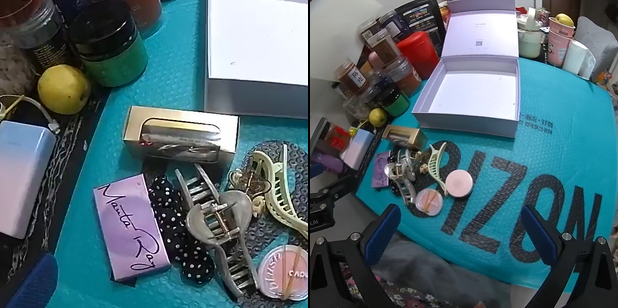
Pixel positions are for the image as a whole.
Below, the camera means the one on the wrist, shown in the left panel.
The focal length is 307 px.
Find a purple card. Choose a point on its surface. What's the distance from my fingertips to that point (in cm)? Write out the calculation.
Where the fingertips would meet: pixel (179, 243), depth ≈ 13.1 cm
Purple card: pixel (132, 231), depth ≈ 27.0 cm
Ahead = object depth − fingertip depth = 27.0 − 13.1 = 13.9 cm
Right of the fingertips ≈ -4.2 cm
Down from the fingertips ≈ 2.6 cm
Distance = √(ahead² + right² + down²) = √(13.9² + (-4.2)² + 2.6²) = 14.8 cm
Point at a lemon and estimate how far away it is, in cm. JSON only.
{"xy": [63, 88], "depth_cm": 30.0}
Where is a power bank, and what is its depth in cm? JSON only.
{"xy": [10, 176], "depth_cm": 28.5}
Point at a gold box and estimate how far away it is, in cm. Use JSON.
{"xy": [182, 136], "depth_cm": 27.4}
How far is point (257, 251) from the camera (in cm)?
27.3
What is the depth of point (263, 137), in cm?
31.5
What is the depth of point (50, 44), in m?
0.298
